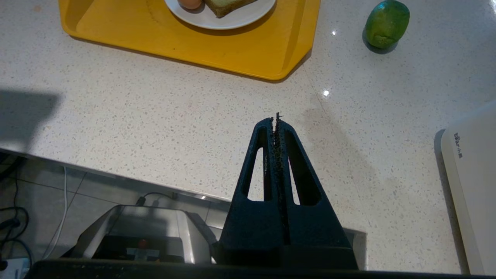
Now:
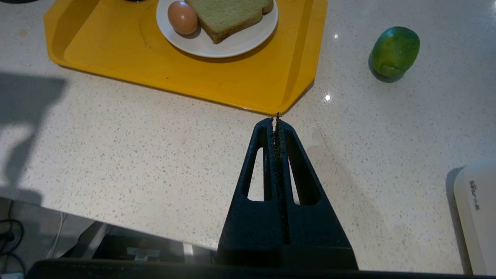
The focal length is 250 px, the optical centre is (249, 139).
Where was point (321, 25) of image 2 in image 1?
[317, 0]
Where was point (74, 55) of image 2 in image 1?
[85, 28]
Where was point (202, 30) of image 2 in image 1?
[206, 6]
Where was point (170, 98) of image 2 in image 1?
[177, 67]
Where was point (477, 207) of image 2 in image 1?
[460, 156]
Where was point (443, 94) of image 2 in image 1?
[432, 64]
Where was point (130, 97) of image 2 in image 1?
[140, 66]
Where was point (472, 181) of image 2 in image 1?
[456, 133]
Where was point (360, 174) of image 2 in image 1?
[355, 134]
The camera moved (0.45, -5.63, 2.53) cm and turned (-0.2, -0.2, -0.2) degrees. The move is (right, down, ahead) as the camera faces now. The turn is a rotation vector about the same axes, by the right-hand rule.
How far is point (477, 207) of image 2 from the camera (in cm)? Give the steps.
In image 1: (460, 156)
Lens distortion: small
Without the rotation = (460, 156) rotated by (0.2, 0.2, 0.2) degrees = (461, 156)
Disparity in y = 156 − 207 = -51 px
Pixels from centre = 156 − 139 = 17 px
Depth = (focal length × move down − pixels from centre × move ahead) / disparity = (250 × (-5.63) − 17 × 2.53) / (-51) = (-1407.5 − 43.01) / (-51) = -1450.51 / (-51) = 28.4 cm
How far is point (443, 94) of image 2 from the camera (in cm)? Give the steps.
In image 1: (432, 64)
Lens distortion: small
Without the rotation = (432, 64) rotated by (0.2, 0.2, 0.2) degrees = (434, 63)
Disparity in y = 63 − 94 = -31 px
Pixels from centre = 63 − 139 = -76 px
Depth = (focal length × move down − pixels from centre × move ahead) / disparity = (250 × (-5.63) − (-76) × 2.53) / (-31) = (-1407.5 − (-192.28)) / (-31) = -1215.22 / (-31) = 39.2 cm
